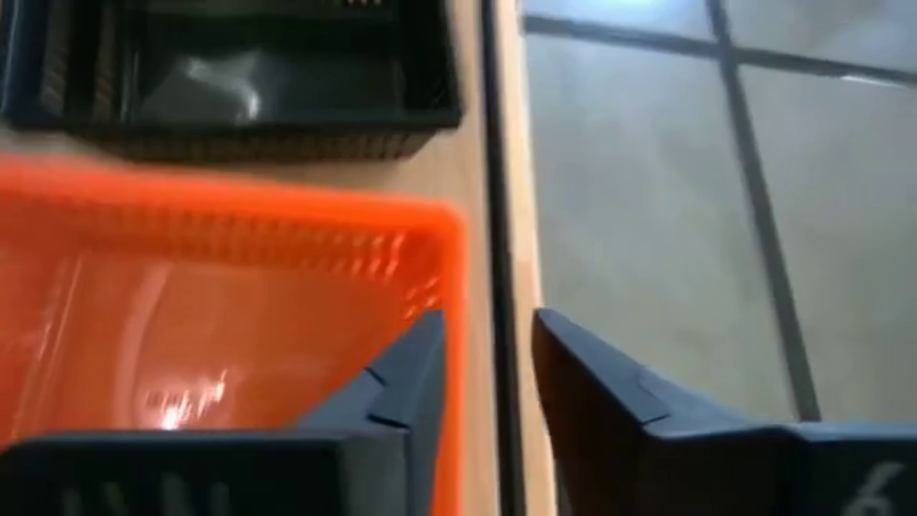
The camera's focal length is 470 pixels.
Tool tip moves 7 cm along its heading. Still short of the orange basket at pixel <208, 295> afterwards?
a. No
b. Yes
b.

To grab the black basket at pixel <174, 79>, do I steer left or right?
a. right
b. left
b.

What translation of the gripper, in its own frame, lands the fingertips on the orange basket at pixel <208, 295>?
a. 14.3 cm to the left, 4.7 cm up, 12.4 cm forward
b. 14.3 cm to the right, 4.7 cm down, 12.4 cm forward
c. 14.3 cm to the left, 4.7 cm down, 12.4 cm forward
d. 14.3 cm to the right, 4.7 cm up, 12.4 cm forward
c.

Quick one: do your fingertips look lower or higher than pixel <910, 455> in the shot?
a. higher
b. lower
a.

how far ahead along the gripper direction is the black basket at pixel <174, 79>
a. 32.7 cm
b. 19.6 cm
b.

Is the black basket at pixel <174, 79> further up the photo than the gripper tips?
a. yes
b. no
a.

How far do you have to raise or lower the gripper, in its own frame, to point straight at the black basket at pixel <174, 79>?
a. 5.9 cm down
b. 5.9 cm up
b.

